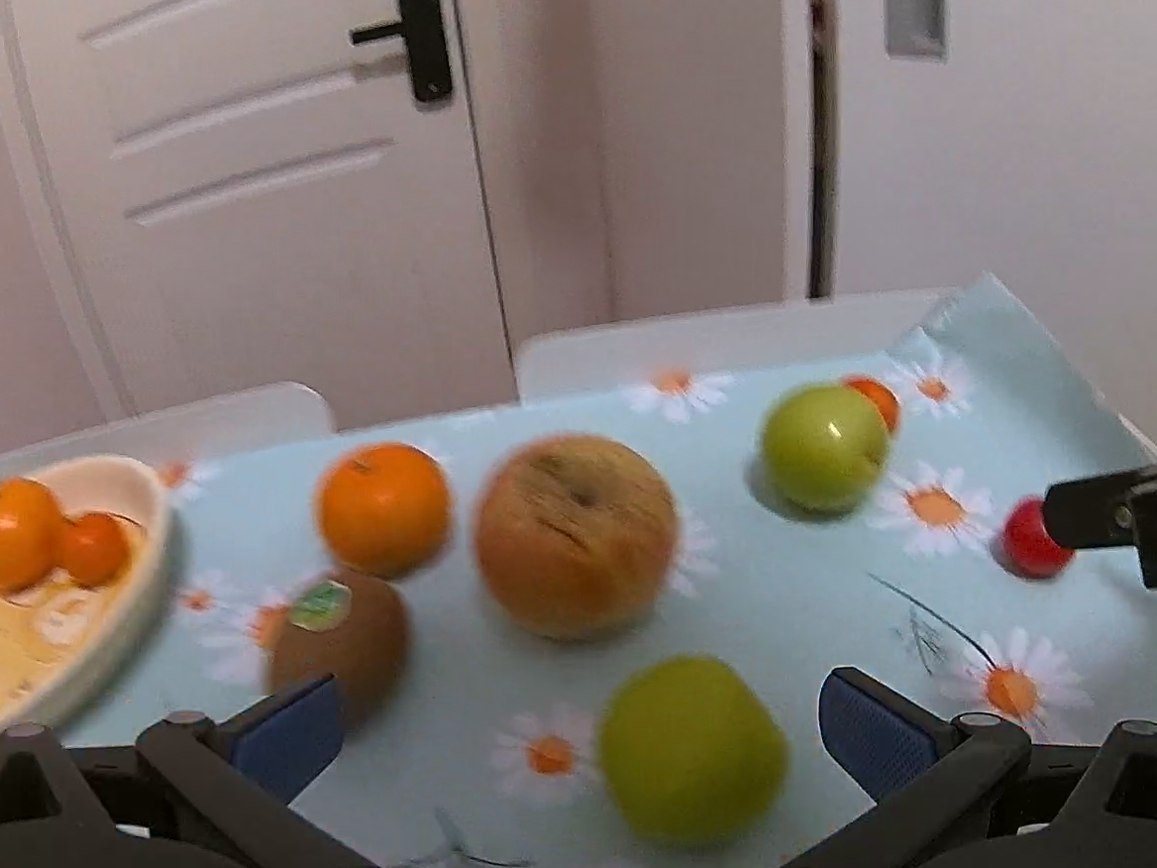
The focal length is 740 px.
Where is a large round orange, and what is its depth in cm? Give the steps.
Location: (384, 509)
Edge pixels: (324, 539), (445, 479)
Size in pixels = √((445 − 324)² + (539 − 479)²) = 135 px
Real size ≈ 5.6 cm
Distance from the camera = focal length × real size / size in pixels = 740 × 5.6 / 135 = 30.7 cm
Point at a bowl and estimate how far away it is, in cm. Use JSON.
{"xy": [104, 483], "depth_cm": 34.7}
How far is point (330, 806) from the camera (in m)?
0.22
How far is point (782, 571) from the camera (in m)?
0.29
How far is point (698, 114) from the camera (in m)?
0.56
